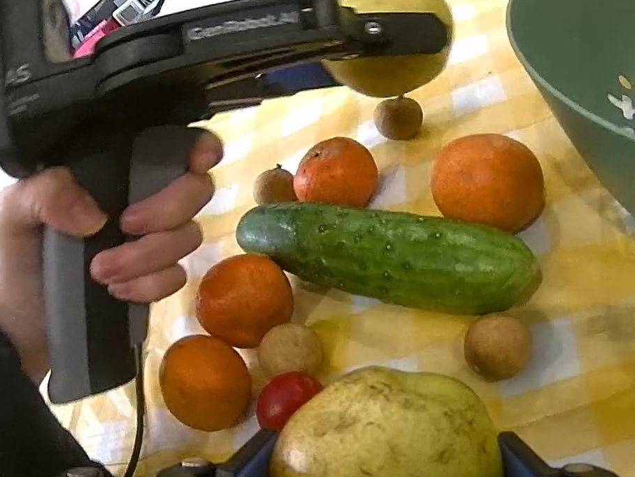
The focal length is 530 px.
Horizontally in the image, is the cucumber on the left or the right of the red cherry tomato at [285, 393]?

Right

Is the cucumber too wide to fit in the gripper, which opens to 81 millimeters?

No

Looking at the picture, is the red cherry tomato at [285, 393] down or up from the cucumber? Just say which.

Down

